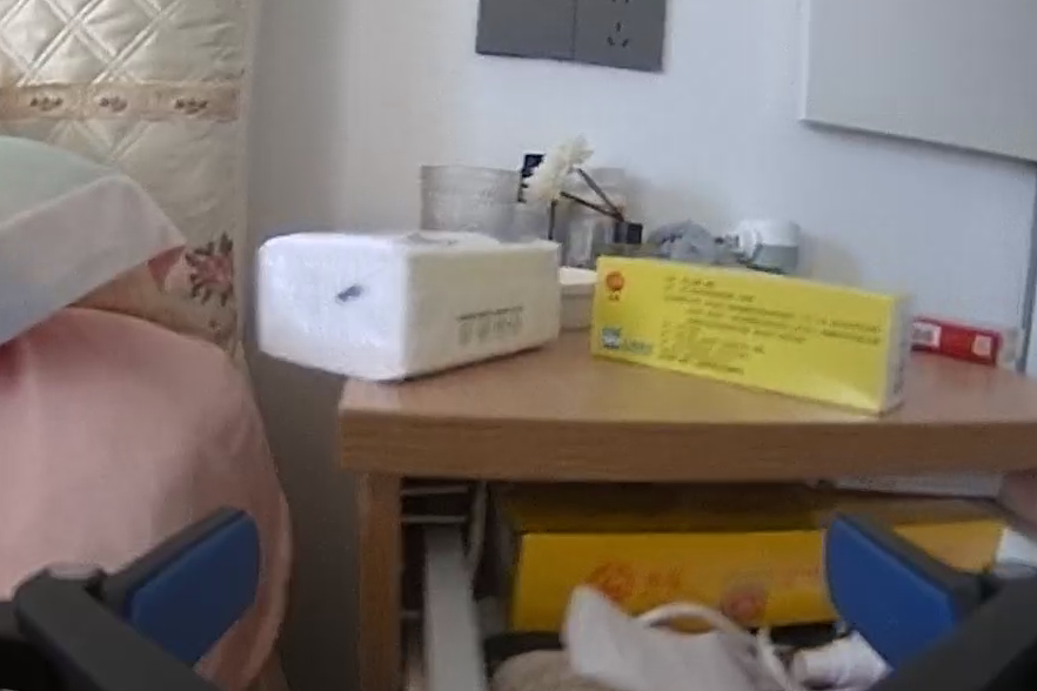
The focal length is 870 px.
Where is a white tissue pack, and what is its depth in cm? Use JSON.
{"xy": [353, 303], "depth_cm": 36.1}
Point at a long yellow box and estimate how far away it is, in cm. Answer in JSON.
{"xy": [790, 335], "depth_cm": 38.8}
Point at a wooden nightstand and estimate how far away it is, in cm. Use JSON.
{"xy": [548, 415], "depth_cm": 33.2}
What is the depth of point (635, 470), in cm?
33.5
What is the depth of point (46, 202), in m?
0.363
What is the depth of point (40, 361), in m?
0.361
